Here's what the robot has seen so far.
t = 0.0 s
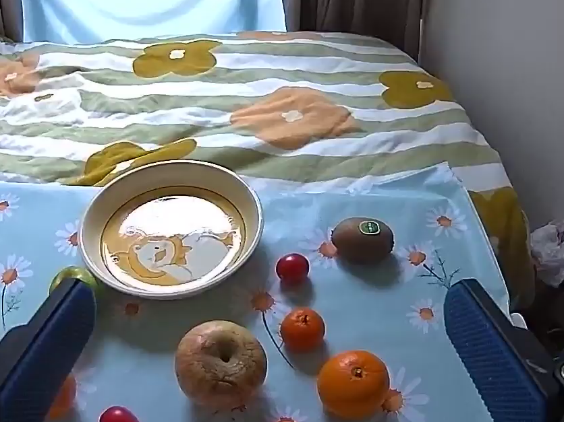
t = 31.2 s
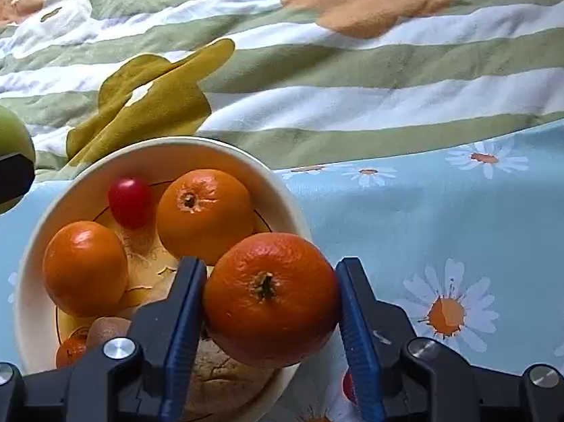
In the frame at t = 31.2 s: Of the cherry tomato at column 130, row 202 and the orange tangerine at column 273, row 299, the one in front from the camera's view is the orange tangerine.
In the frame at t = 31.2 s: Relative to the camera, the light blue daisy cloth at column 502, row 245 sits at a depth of 8.7 in.
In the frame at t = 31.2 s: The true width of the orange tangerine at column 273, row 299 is 1.4 in.
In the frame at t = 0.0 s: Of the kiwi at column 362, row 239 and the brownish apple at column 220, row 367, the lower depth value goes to the brownish apple.
